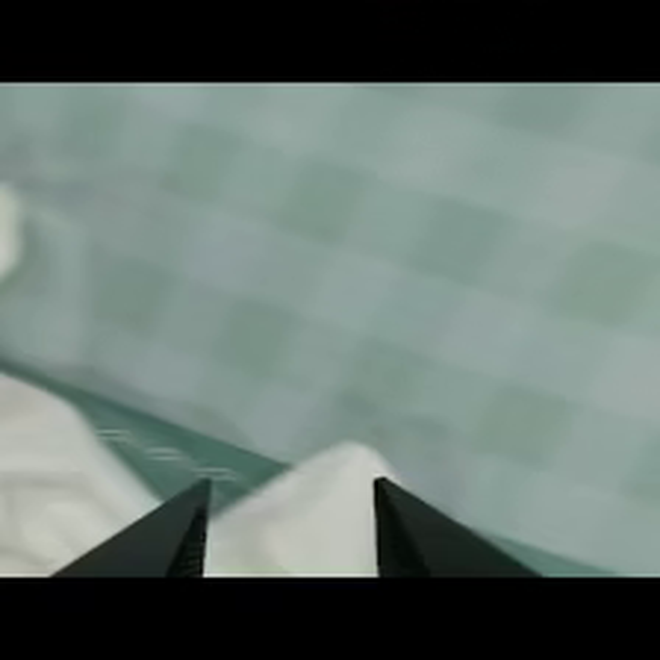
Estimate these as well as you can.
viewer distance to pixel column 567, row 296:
336 millimetres
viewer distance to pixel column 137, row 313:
408 millimetres
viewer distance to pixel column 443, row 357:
356 millimetres
